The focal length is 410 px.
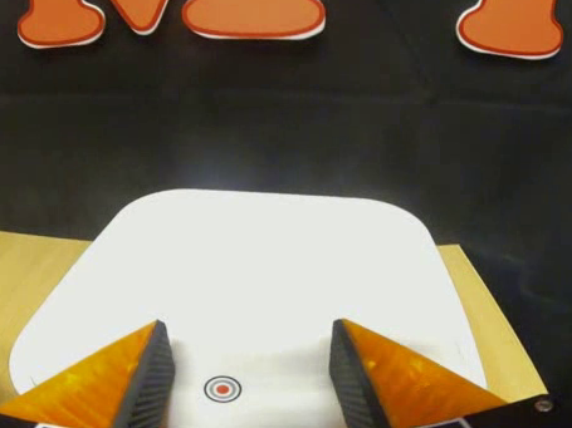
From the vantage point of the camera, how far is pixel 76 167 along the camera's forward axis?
49.3cm

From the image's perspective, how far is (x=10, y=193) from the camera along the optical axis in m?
0.528

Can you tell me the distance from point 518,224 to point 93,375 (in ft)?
2.190

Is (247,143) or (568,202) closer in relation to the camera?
(247,143)

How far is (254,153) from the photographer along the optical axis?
0.486 m

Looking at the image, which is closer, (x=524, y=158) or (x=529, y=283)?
(x=524, y=158)

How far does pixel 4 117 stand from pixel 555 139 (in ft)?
2.528

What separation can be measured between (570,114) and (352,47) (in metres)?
0.342

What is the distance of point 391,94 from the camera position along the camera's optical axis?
1.415 ft

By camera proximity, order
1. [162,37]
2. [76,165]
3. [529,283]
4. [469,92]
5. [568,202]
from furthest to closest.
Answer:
1. [529,283]
2. [568,202]
3. [76,165]
4. [469,92]
5. [162,37]

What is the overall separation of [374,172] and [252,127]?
17.4 centimetres

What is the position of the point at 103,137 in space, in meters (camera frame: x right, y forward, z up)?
(-0.228, 0.458, 0.106)

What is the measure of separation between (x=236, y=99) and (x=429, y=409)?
15.94 inches

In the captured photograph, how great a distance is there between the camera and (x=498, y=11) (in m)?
0.350

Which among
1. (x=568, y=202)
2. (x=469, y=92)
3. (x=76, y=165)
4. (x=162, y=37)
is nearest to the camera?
(x=162, y=37)

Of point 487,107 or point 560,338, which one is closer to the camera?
point 487,107

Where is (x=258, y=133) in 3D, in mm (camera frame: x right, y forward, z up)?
(-32, 465, 107)

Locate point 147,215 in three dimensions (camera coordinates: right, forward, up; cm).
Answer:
(-9.4, 26.4, -0.2)

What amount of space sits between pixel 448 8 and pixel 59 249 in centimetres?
66.9

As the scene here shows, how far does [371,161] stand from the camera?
19.72 inches

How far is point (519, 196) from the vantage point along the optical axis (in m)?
0.556

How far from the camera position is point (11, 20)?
0.329 m

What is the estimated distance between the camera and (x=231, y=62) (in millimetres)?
394
